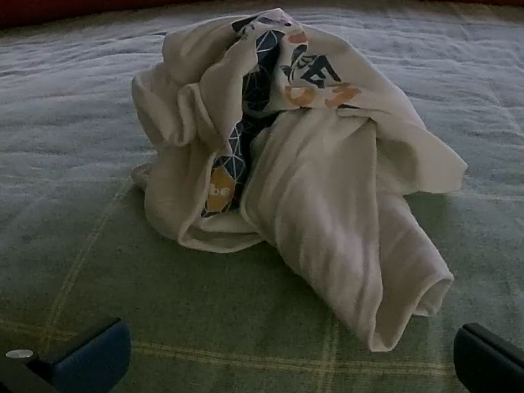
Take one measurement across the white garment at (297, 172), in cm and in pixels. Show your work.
Real span: about 12.7 cm
Opposite edges: (260, 241), (362, 56)
Span in the image = sqrt((362 - 260)^2 + (241 - 56)^2) = 211 px
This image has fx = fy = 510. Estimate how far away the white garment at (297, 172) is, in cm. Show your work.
Depth = focal length * real span / span in the image = 510 * 12.7 / 211 = 30.7 cm
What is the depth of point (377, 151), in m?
0.311
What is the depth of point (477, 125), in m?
0.429
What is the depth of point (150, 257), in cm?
29.1
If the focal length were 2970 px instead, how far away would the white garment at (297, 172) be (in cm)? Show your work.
Depth = focal length * real span / span in the image = 2970 * 12.7 / 211 = 178.8 cm
